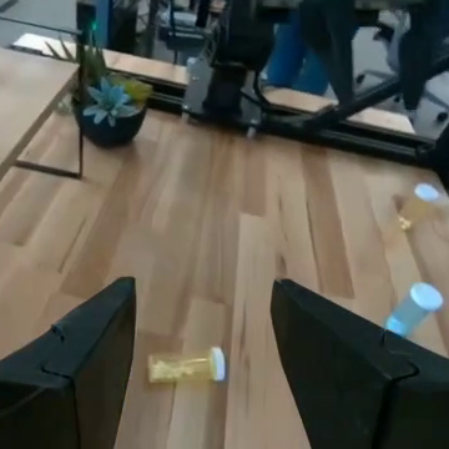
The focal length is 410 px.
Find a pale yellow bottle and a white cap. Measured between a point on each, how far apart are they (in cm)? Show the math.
Pale yellow bottle: pixel (170, 367), depth ≈ 35.4 cm
White cap: pixel (425, 294), depth ≈ 37.7 cm
Gap across the image ≈ 24.8 cm
Depth gap = 37.7 − 35.4 = 2.3 cm
Total distance = √(gap across the image² + depth gap²) = √(24.8² + 2.3²) = 24.9 cm
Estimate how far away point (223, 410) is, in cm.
33.6
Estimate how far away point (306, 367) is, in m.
0.086
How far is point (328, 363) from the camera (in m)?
0.077
